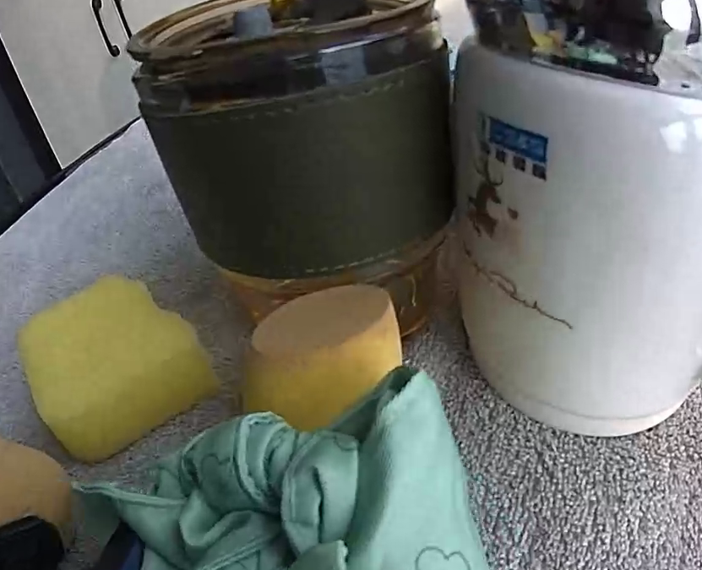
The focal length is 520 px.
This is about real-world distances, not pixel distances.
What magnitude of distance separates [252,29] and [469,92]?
0.169 ft

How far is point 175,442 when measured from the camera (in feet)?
0.490

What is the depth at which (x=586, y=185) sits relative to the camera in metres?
0.093

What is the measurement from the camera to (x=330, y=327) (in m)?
0.119

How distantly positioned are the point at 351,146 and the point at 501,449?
0.287 feet

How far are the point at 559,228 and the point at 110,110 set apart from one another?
107.1cm

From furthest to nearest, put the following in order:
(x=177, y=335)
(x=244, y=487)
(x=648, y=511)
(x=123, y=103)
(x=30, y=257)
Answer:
(x=123, y=103) > (x=30, y=257) > (x=177, y=335) > (x=648, y=511) > (x=244, y=487)

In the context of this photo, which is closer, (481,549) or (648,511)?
(481,549)

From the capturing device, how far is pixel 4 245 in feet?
0.999

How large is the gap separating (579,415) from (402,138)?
8.5cm

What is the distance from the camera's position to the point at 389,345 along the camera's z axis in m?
0.119

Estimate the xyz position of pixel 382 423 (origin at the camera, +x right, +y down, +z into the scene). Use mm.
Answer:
(5, 22, 83)

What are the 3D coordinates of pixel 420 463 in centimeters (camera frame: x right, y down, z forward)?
(1.2, 2.8, 8.0)

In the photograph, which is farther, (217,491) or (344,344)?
(344,344)

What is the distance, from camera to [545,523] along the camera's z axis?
0.374 ft

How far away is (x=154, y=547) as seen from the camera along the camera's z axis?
8.5 cm

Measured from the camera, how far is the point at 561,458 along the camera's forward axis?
5.04 inches
